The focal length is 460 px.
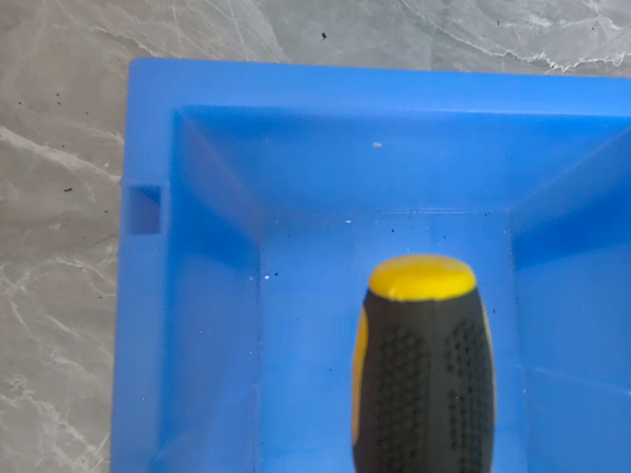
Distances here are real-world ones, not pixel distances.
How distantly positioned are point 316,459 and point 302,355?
0.146 ft

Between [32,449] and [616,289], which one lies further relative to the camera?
[32,449]

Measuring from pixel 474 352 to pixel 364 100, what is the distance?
0.078 meters

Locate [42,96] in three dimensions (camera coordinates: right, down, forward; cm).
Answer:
(-12.1, -6.1, 25.1)

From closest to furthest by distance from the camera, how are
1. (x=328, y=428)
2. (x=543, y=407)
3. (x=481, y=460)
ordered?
(x=481, y=460)
(x=543, y=407)
(x=328, y=428)

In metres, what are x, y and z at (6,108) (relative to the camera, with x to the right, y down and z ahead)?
(-0.135, -0.055, 0.251)

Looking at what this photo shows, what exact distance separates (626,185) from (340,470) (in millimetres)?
167

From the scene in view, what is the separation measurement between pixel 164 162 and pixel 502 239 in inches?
6.44

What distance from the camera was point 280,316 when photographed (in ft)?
0.736

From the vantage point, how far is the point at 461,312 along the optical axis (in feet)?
0.215

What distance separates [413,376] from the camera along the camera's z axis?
0.216 ft

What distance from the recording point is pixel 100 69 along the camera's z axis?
0.827 feet

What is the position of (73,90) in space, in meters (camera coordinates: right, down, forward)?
(-0.108, -0.064, 0.251)

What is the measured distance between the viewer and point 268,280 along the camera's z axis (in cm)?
22.7

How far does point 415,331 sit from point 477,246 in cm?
17.0

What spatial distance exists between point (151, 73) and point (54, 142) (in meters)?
0.141

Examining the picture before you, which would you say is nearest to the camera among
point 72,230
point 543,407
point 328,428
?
point 543,407

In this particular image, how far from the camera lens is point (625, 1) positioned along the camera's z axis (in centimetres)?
24.1

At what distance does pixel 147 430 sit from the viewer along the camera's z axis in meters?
0.115

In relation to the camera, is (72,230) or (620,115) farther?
(72,230)

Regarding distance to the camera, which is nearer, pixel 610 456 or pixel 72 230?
pixel 610 456

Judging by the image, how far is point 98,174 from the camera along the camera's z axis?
9.58 inches

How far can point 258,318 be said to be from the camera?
22.4 centimetres
